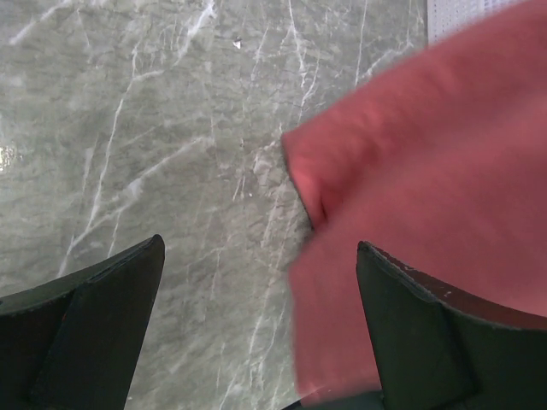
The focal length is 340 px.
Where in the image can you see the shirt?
(427,171)

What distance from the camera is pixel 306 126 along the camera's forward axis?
0.392 m

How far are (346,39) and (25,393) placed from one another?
0.502 m

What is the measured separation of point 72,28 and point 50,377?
0.274 metres

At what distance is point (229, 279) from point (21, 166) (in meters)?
0.203

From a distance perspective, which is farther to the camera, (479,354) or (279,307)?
(279,307)

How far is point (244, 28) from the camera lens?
0.356 m

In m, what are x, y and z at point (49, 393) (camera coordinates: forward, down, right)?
(0.077, 0.043, -0.051)

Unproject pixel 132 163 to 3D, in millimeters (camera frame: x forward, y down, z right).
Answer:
(285, -37, -119)

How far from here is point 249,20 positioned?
14.19 inches

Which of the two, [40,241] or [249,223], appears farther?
[249,223]

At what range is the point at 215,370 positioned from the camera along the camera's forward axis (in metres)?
0.337

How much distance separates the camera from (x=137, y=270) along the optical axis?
0.120 meters

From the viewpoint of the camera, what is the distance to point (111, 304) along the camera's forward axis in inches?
3.99

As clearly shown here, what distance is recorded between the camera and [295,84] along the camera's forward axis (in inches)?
15.85

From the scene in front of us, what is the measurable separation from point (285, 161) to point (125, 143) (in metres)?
0.180

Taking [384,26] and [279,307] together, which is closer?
[279,307]

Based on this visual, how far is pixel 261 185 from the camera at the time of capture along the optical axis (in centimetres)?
37.1
